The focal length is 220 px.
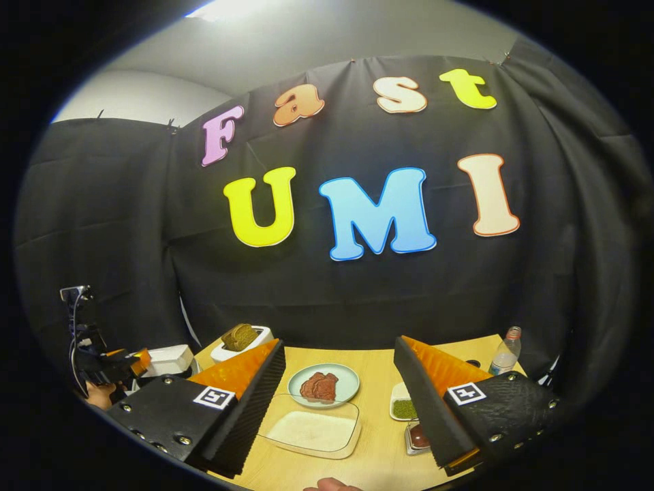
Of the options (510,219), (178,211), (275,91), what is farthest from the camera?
(178,211)

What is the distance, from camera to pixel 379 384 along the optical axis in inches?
18.06

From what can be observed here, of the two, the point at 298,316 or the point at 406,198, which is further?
the point at 298,316

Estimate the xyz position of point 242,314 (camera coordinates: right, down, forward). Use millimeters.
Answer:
(-353, 323, 821)

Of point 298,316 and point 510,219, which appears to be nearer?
point 510,219

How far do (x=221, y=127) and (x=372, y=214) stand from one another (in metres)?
0.833

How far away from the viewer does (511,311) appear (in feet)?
1.738

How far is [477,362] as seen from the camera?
0.421 metres

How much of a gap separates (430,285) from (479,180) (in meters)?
0.422

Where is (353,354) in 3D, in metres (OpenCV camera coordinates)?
(0.084, 0.402, 0.629)

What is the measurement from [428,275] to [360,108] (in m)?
0.704

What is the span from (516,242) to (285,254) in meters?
0.798

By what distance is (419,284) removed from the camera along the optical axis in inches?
24.85

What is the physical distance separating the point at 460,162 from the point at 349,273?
0.557 metres

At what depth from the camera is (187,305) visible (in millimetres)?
910

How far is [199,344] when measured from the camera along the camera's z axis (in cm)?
89.1

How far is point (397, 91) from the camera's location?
1.981 feet

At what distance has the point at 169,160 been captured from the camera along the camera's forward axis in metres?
0.796

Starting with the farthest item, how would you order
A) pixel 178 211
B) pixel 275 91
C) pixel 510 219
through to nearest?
pixel 178 211 → pixel 275 91 → pixel 510 219

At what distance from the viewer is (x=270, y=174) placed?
740mm

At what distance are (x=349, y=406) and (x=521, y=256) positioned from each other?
73.0 centimetres

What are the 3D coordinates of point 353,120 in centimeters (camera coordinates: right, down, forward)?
(8.9, -50.2, 65.4)

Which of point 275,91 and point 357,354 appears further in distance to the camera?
point 275,91
